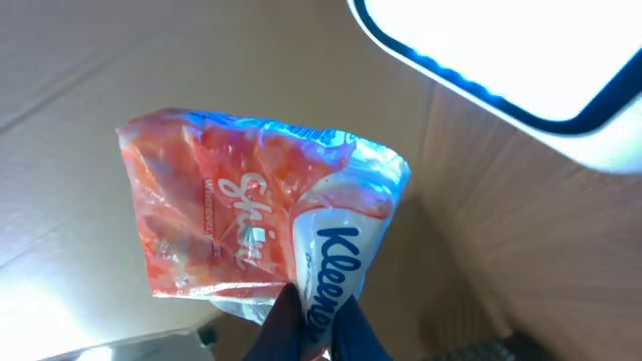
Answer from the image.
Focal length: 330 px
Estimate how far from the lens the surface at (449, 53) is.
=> about 107 mm
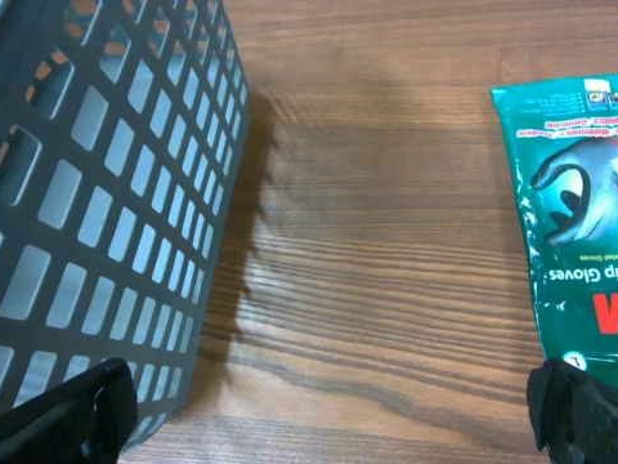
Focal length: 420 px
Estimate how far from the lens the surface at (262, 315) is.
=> about 363 mm
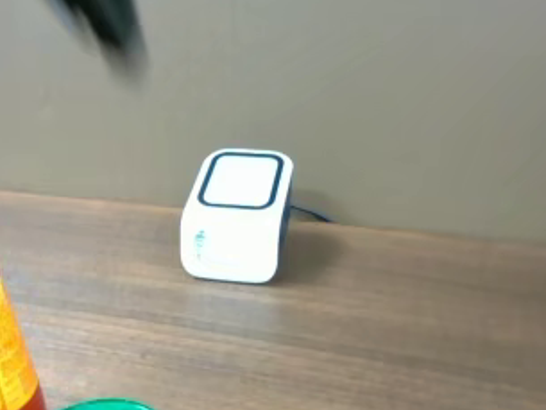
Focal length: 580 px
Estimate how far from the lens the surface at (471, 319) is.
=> about 471 mm
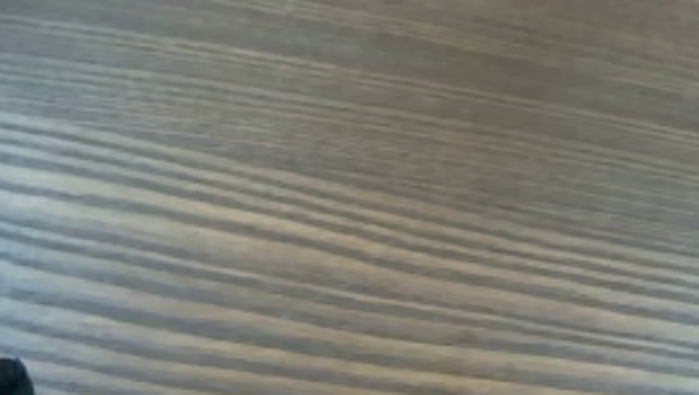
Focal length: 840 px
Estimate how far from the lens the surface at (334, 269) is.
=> about 274 mm
